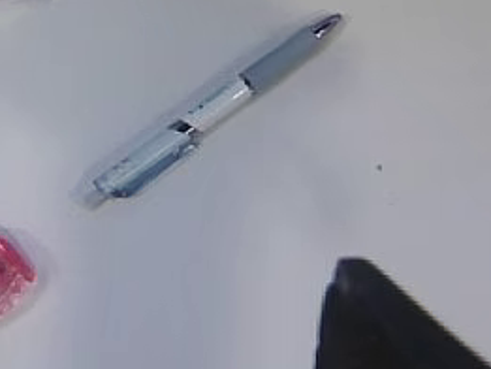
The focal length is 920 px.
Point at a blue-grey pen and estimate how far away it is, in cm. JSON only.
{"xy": [155, 157], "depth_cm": 42.0}
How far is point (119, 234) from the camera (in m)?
0.423
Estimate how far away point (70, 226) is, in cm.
42.6
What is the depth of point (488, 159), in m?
0.414
